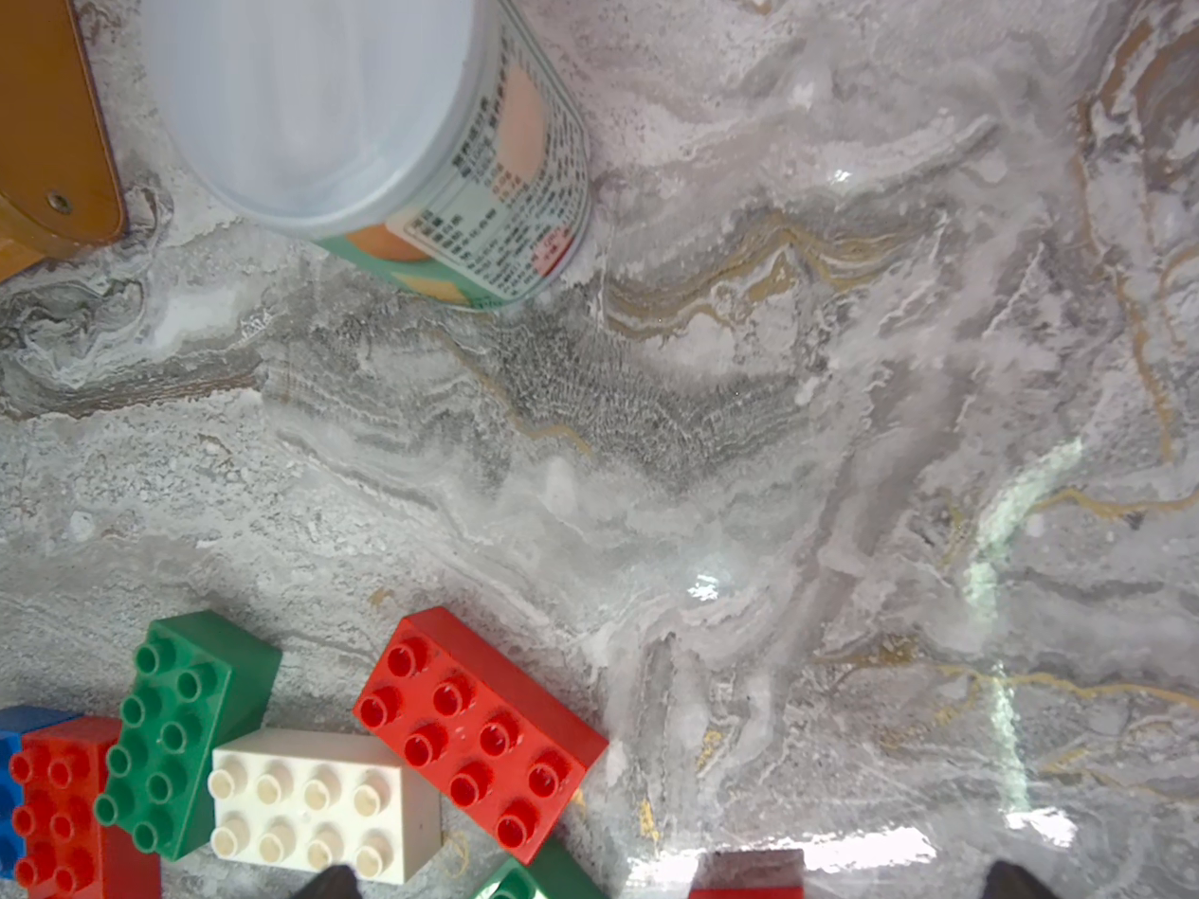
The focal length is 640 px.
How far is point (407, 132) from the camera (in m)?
0.111
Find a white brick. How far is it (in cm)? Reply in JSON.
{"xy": [288, 778], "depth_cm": 18.4}
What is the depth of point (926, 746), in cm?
16.3
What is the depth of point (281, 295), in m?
0.199
